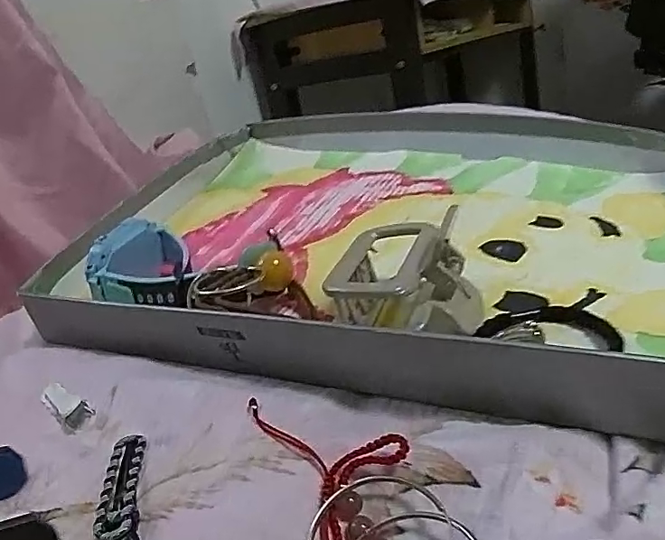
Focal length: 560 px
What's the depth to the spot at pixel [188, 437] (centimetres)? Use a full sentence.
Looking through the camera, the spot at pixel [188, 437] is about 18.9 cm away.
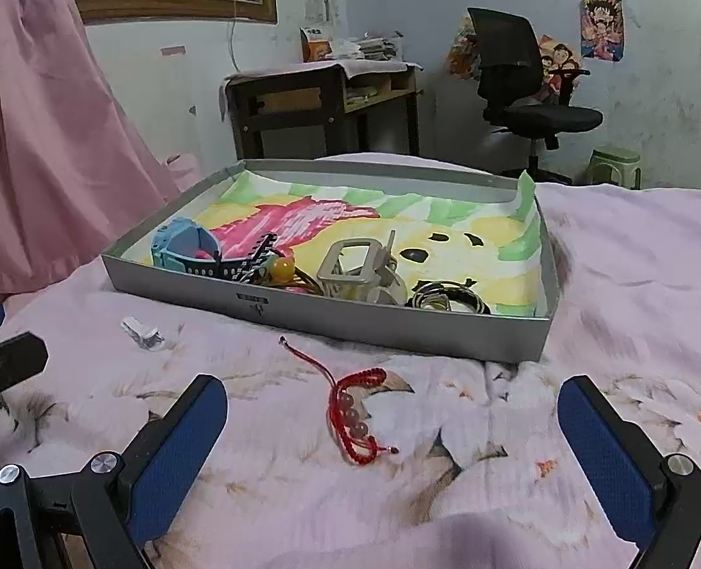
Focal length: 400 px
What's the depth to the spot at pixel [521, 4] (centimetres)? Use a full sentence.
Looking through the camera, the spot at pixel [521, 4] is about 152.3 cm away.
